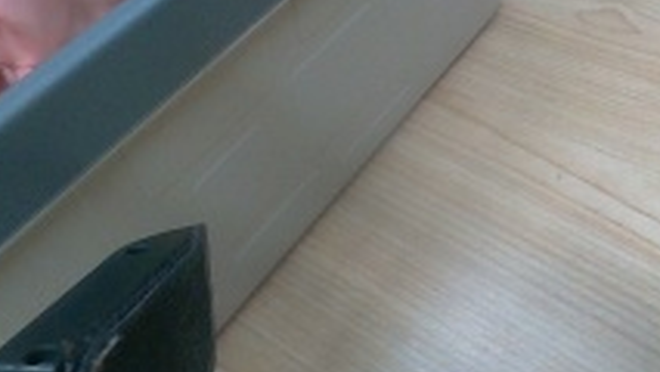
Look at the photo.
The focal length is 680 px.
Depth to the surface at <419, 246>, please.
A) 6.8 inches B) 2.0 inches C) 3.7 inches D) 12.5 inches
A)
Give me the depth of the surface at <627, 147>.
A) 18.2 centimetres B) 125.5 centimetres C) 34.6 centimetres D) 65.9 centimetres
A)
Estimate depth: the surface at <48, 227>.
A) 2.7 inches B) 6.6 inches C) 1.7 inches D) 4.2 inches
D)
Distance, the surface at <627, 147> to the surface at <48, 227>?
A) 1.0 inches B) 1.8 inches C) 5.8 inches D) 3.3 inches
C)
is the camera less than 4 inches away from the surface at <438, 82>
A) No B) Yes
A)
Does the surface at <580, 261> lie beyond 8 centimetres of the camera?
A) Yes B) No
A)
